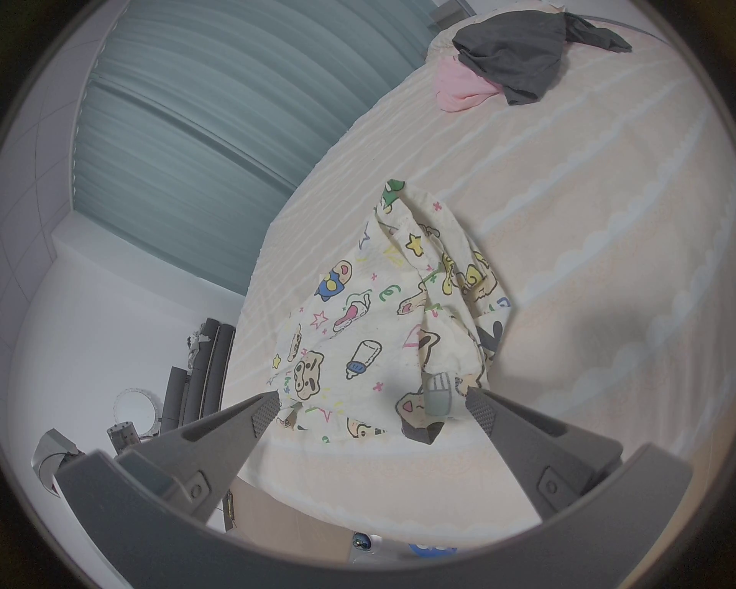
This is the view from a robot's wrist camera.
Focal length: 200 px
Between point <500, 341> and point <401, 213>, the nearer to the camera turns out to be point <500, 341>.
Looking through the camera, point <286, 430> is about 0.254 m away.
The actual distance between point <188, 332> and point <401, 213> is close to 2.802 m.
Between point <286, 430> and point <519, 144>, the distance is 0.492 m.
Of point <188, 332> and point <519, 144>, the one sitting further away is point <188, 332>.
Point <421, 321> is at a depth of 0.148 m.
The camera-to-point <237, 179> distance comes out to 1.250 m.
